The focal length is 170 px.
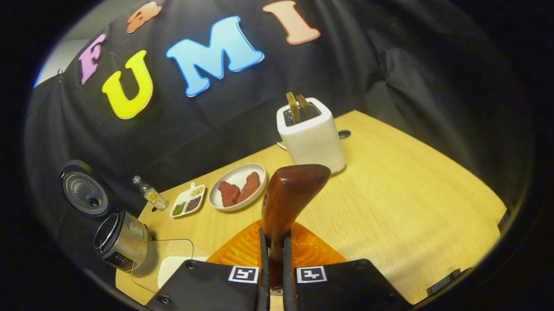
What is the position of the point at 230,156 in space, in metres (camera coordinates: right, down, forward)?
(-0.218, 0.007, 0.777)

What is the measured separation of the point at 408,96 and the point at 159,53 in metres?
1.13

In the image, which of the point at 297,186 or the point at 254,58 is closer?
the point at 297,186

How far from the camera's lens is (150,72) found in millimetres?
520

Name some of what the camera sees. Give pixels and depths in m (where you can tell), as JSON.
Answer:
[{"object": "clear container", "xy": [164, 265]}, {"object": "light wooden counter", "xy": [412, 194], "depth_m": 0.235}, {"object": "wooden spoon", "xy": [288, 198], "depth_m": 0.078}, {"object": "plate", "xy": [237, 188], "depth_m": 0.496}, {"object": "rice cooker", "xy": [120, 240]}, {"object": "small bottle", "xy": [149, 194], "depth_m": 0.546}]

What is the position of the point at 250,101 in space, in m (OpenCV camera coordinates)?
(-0.110, -0.256, 0.670)

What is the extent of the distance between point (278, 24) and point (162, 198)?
100.0 cm

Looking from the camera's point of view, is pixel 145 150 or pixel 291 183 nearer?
pixel 291 183

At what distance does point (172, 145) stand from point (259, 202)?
0.57 meters

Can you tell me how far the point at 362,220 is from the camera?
0.25 meters

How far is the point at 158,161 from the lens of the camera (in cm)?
71.7

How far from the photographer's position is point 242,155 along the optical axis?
782mm

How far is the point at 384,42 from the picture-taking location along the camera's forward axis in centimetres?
45.7

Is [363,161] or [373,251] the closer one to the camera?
[373,251]

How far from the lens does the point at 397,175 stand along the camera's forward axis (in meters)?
0.29

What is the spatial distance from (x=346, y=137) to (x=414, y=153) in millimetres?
233

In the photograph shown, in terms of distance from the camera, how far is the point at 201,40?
1.661ft

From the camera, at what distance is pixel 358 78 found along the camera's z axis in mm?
637
